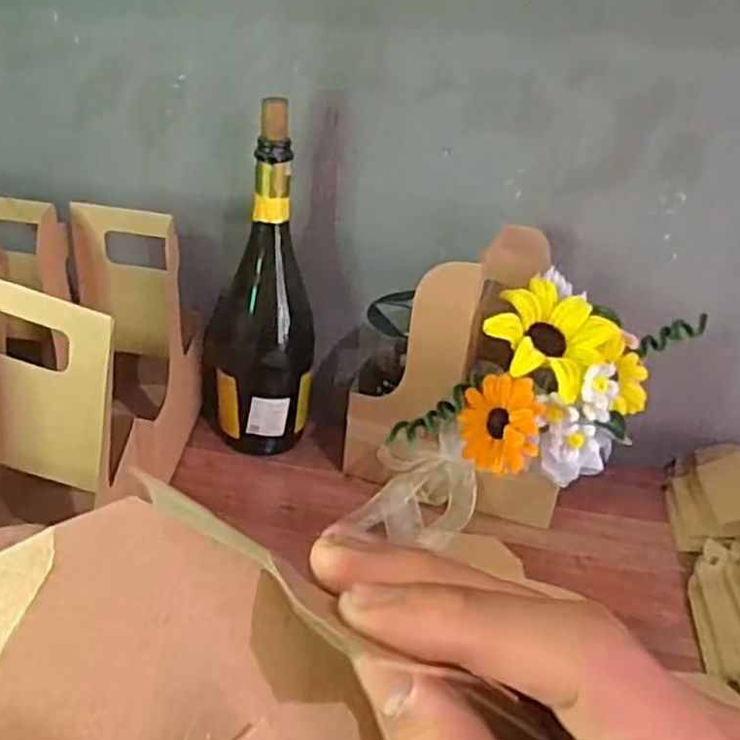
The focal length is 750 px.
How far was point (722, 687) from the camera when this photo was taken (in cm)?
51.8

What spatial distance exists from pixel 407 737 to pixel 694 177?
59.4cm

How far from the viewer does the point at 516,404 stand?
1.849 feet

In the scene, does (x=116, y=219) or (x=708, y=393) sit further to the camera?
(x=708, y=393)

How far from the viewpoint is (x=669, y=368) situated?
71.5 cm

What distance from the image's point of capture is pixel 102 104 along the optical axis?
2.166 ft

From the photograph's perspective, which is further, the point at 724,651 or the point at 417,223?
the point at 417,223

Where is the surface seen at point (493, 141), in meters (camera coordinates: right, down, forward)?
(0.099, -0.192, 0.639)

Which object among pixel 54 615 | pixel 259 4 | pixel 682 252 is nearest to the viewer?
pixel 54 615

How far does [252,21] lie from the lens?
608 millimetres

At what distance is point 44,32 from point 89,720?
0.648 metres

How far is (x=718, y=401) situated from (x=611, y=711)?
64.5 cm

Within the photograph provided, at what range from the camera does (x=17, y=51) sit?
640mm

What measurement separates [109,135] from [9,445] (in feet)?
1.101

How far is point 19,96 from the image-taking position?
2.165 feet

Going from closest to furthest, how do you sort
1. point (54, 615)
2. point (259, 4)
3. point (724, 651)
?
point (54, 615) → point (724, 651) → point (259, 4)

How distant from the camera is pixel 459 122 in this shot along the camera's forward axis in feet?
2.088

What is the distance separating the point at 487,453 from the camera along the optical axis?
1.882ft

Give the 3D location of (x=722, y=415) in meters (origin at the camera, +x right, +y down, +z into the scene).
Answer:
(0.314, 0.040, 0.726)

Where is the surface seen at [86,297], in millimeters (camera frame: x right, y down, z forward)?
(-245, -63, 619)

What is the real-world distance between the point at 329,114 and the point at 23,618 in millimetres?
558

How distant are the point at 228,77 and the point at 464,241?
9.89 inches

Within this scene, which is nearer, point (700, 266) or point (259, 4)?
point (259, 4)
